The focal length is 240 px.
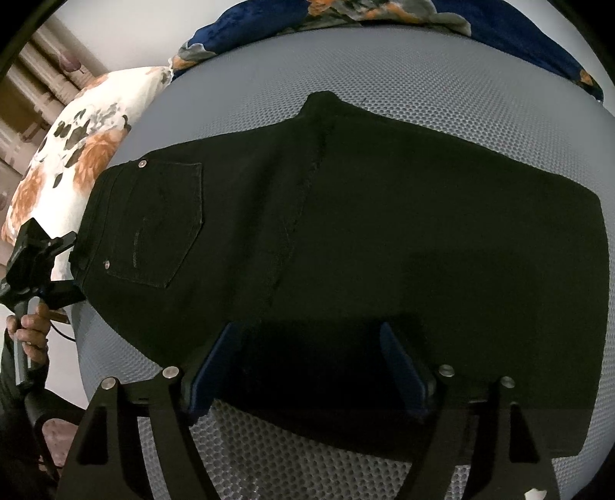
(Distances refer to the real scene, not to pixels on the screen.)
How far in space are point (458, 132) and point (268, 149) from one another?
0.514ft

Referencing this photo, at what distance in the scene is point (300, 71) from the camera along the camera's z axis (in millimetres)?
227

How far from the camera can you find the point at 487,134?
5.21 inches

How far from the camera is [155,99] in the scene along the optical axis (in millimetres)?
392

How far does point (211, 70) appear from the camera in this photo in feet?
1.10

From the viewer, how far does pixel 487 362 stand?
0.302 feet

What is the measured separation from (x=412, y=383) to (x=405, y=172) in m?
0.12

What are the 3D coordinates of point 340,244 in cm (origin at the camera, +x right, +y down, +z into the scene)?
(1.9, -1.0, 13.6)

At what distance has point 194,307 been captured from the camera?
0.15m

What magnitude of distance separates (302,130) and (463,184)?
0.415 feet

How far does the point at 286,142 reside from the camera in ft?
0.56

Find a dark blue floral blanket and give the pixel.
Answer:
(346, 15)

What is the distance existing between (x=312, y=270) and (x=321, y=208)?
4.0 centimetres

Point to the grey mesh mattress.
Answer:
[423,89]

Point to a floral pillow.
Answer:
(65, 153)

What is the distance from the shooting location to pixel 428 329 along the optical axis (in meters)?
0.11

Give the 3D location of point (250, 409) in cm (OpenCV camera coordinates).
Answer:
(-3.4, 8.9, 11.9)

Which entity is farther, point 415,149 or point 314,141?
point 314,141

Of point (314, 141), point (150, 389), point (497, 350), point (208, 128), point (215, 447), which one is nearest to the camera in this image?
point (150, 389)

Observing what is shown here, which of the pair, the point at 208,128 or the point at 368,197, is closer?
the point at 368,197
